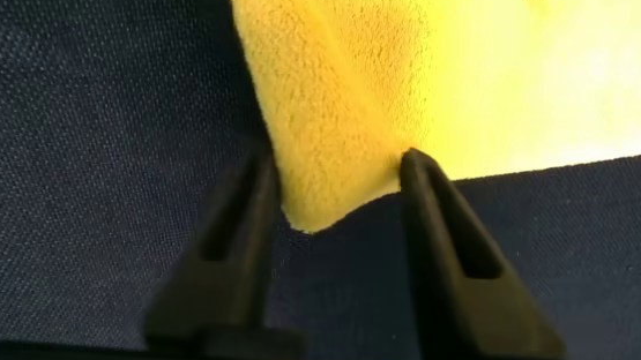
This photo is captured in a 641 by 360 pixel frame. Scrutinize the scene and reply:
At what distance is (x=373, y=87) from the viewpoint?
132mm

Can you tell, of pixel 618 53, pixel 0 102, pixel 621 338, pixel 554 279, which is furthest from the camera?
pixel 621 338

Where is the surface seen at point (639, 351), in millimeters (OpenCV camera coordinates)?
(209, 113, 251)

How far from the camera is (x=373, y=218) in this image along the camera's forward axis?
0.486 feet

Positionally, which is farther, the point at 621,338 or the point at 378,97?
the point at 621,338

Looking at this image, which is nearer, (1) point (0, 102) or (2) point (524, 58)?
(1) point (0, 102)

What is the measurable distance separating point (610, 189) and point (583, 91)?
2.24 inches

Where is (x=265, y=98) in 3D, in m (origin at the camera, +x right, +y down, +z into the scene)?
(-0.017, -0.025, 0.116)

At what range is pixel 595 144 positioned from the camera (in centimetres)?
16.9

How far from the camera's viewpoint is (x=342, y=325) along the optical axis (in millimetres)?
166

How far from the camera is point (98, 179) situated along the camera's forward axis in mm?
112

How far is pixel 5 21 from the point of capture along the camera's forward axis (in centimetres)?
9.1

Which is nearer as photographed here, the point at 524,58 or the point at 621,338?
the point at 524,58

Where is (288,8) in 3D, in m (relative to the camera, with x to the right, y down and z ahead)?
(-0.010, -0.050, 0.109)

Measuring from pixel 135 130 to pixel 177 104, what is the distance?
1.5 cm

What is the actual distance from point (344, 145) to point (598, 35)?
4.34 inches

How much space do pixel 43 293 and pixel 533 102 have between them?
0.638ft

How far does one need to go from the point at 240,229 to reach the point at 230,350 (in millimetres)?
36

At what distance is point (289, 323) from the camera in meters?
0.156

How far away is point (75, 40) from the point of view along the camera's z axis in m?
0.097

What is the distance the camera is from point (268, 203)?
0.103m

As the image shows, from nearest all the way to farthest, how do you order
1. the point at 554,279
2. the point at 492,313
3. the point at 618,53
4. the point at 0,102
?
the point at 492,313 < the point at 0,102 < the point at 618,53 < the point at 554,279

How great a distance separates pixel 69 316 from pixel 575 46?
0.212 m
